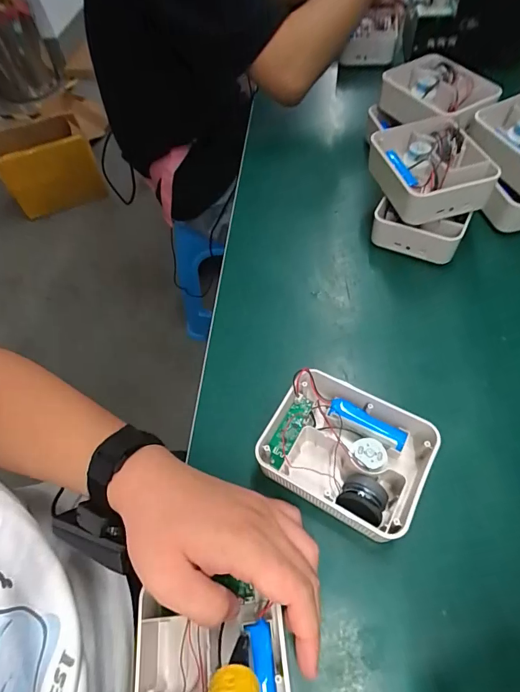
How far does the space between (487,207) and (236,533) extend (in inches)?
16.95

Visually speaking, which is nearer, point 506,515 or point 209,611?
point 209,611

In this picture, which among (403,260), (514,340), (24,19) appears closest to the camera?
(514,340)

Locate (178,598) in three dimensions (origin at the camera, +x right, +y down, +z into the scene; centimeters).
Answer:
(-5.1, 15.8, 24.5)

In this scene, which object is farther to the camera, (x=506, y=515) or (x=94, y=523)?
(x=506, y=515)

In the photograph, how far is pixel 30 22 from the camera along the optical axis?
1588mm

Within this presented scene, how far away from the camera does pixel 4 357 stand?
0.384 meters

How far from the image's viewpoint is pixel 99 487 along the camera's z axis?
293mm

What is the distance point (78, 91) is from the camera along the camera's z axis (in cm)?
202.2

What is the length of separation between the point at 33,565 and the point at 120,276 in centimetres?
146.7

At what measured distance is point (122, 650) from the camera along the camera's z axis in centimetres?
37.8

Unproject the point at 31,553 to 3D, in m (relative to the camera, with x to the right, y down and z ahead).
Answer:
(-0.181, 0.165, 0.311)

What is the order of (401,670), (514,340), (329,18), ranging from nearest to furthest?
(401,670), (514,340), (329,18)

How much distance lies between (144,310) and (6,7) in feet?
4.114

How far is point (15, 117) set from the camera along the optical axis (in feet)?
5.885

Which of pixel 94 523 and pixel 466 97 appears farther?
pixel 466 97

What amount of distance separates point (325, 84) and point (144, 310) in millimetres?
1257

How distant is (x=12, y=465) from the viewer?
0.356 metres

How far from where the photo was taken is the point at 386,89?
540 millimetres

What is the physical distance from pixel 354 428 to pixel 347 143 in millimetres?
493

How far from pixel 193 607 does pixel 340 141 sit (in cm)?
64.9

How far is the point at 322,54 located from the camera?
716mm

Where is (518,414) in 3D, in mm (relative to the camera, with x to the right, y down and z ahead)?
(245, 65, 371)
